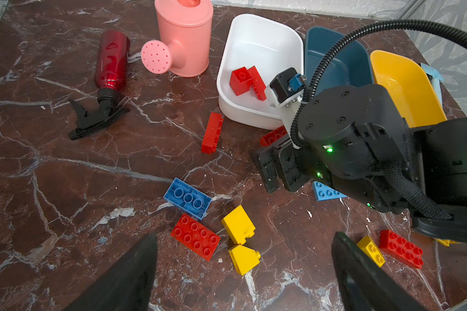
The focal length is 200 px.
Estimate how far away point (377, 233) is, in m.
0.365
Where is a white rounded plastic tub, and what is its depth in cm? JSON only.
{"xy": [264, 45], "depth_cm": 50.3}
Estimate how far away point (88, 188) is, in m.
0.295
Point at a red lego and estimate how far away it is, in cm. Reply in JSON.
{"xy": [190, 232], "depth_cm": 28.4}
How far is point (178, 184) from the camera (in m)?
0.314
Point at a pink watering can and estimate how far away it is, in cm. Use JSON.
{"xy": [184, 7], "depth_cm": 33.6}
